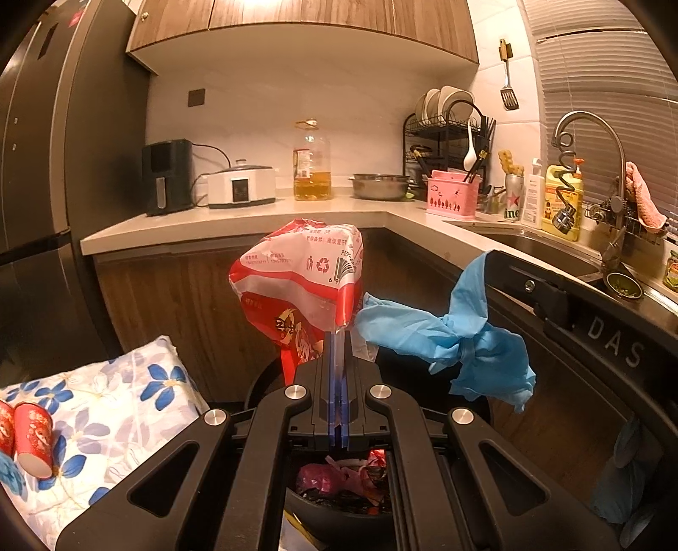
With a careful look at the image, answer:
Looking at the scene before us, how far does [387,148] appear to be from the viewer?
119.6 centimetres

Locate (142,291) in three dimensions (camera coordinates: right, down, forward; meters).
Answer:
(-0.603, 0.045, 0.645)

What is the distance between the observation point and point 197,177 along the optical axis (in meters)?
0.98

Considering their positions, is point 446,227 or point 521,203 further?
point 521,203

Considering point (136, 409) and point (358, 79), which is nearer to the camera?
point (136, 409)

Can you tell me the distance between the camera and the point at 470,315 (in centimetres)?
14.1

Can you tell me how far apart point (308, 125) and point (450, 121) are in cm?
56.3

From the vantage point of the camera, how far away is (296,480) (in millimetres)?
300

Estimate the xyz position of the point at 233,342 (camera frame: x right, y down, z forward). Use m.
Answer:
(-0.332, 0.209, 0.777)

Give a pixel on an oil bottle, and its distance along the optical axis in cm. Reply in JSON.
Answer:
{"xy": [312, 163], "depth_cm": 94.6}

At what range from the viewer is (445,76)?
1013mm

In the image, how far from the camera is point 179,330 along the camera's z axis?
0.72m

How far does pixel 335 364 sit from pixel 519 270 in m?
0.09

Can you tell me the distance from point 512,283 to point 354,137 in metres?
1.25

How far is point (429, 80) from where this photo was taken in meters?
1.08

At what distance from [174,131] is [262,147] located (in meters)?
0.46

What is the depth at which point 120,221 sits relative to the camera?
757 millimetres

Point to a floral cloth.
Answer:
(106, 407)

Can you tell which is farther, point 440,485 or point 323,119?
point 323,119
